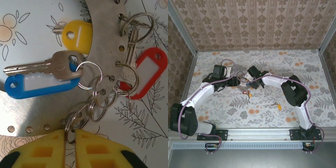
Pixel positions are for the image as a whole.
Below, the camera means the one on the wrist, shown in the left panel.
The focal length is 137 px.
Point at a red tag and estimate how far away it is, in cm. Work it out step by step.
Position in the image: (145, 71)
Edge pixels: (136, 66), (155, 81)
Apparent size = √((155 - 136)² + (81 - 66)²) = 24 px
True size ≈ 2.0 cm
Distance = focal length · true size / apparent size = 137 · 2.0 / 24 = 11.4 cm
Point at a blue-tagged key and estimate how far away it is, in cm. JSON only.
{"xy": [42, 75], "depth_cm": 9.2}
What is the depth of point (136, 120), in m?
0.111
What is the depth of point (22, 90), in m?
0.087
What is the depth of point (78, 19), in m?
0.101
